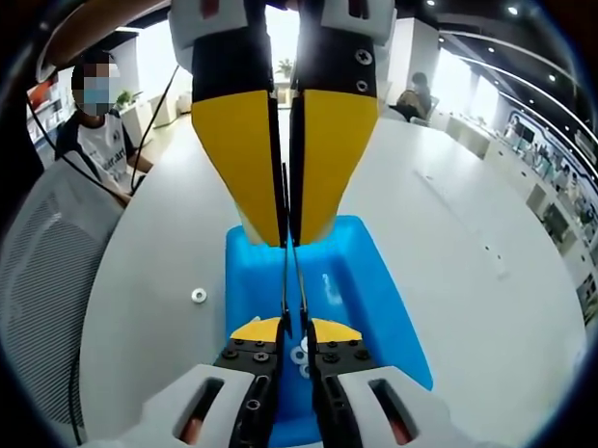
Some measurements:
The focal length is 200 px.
Distance of the spot at pixel column 394, row 163 from the lens? I need it in centimeters. No need to be exact.
Around 40 cm

How much larger is the depth of the spot at pixel column 463, row 251 than that of the spot at pixel column 279, row 363? I need it in centimeters. No need to be exact.
Around 16 cm

How far from the camera would you say the spot at pixel column 382, row 295 is? I need it in centimeters. No need to be exact.
Around 14 cm

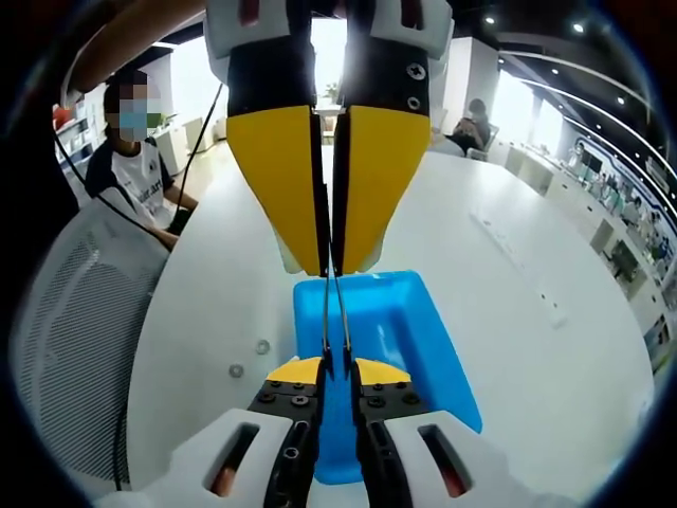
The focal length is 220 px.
Distance of the spot at pixel column 513, row 230 from the lens? I need it in centimeters. No need to be exact.
Around 39 cm

How much larger is the depth of the spot at pixel column 489, row 288 than that of the spot at pixel column 470, row 323? I need it in centimeters. No need to be exact.
Around 4 cm

How far from the camera would you say the spot at pixel column 463, row 329 is? I need it in centimeters. No need to be exact.
Around 22 cm

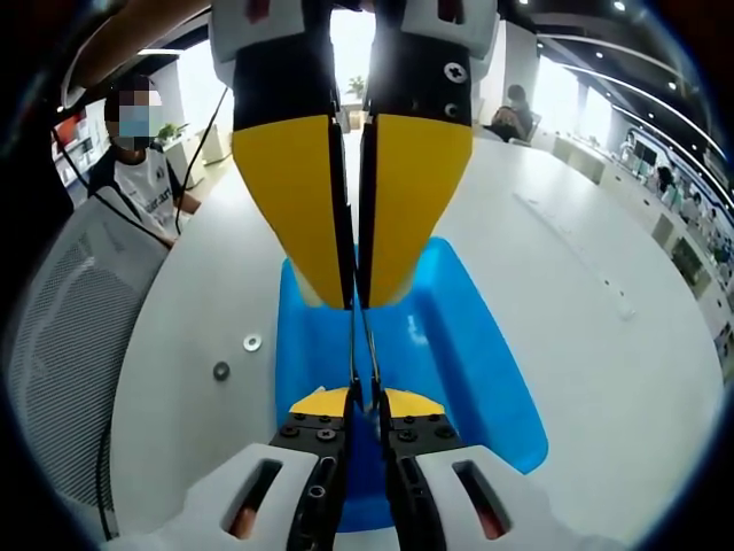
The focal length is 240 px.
Distance of the container at column 482, row 367 from the lens? I need it in centimeters. No need to be exact.
Around 13 cm

How far from the camera would you say the spot at pixel column 212, row 458 is? I need it in centimeters. No need to be exact.
Around 10 cm

